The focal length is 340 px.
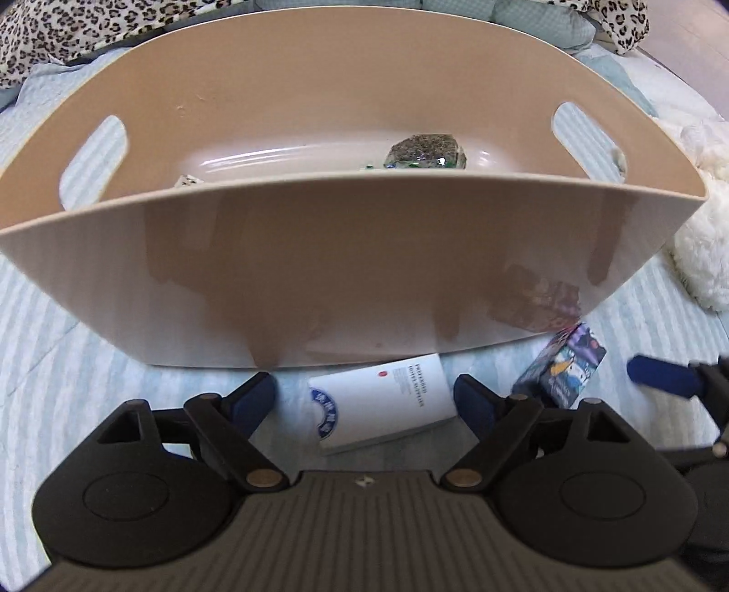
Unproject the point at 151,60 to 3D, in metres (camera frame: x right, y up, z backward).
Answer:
(-0.142, 0.156, -0.150)

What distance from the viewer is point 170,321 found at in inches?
3.78

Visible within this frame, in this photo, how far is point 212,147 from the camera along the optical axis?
228 mm

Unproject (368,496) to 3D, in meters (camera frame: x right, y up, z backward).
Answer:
(0.001, -0.037, -0.055)

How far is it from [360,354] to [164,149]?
0.205 meters

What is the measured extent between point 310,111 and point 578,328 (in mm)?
228

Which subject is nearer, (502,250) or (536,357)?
(502,250)

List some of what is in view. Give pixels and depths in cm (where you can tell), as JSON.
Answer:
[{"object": "striped bedspread", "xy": [54, 318]}, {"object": "white box", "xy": [382, 402], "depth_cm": 13.5}, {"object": "dark packet", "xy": [426, 148], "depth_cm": 21.7}, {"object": "beige basket", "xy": [346, 254], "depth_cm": 7.5}]

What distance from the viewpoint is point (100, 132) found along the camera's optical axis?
245 mm

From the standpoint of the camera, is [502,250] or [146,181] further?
[146,181]

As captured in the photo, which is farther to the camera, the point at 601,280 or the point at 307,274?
the point at 601,280

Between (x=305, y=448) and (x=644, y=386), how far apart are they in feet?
0.682

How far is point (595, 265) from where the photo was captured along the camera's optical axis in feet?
0.320

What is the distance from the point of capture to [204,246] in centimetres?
6.5

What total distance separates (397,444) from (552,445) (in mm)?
73

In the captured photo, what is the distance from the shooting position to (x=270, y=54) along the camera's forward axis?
0.182 meters

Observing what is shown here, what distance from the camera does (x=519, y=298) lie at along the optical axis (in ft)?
0.366

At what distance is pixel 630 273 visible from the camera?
0.368 ft
